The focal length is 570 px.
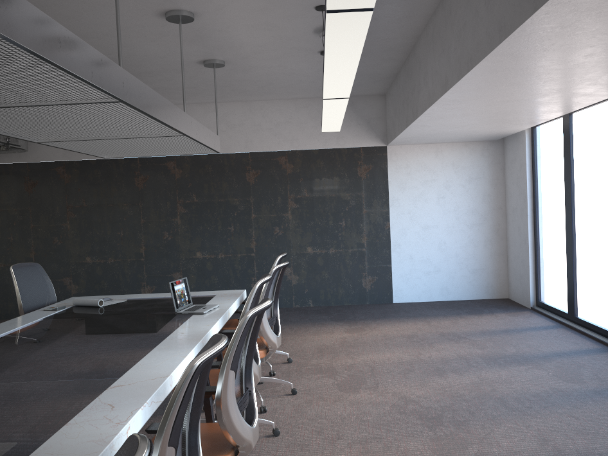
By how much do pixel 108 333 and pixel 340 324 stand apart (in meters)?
4.04

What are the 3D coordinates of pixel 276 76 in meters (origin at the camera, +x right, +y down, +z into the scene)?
(-0.36, -1.99, 7.49)

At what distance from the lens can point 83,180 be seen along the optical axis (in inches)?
365

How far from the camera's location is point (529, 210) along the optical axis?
8.13 metres

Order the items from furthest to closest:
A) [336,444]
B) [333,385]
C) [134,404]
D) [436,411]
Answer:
[333,385] → [436,411] → [336,444] → [134,404]

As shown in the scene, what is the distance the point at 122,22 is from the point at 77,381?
3.44 metres

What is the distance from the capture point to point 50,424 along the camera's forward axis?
242cm

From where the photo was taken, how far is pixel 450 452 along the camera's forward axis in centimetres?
364

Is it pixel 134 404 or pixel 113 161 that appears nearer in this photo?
pixel 134 404

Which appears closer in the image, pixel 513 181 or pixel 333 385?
pixel 333 385

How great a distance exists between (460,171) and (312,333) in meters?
3.76

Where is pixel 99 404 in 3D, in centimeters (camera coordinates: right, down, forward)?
(-94, 81, 263)

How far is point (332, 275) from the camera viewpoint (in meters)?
9.22

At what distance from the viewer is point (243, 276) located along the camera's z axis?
9.26 m

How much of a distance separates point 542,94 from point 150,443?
4.95 meters

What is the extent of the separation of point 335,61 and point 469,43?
1311 millimetres

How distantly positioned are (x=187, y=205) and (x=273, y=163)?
155cm

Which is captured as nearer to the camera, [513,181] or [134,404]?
[134,404]

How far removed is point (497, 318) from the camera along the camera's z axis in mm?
7618

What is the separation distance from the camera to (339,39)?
287 centimetres

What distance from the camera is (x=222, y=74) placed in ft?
23.9

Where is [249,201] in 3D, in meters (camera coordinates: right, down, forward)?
(-0.89, -0.42, 9.21)

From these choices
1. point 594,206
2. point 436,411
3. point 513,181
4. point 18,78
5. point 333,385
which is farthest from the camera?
point 513,181
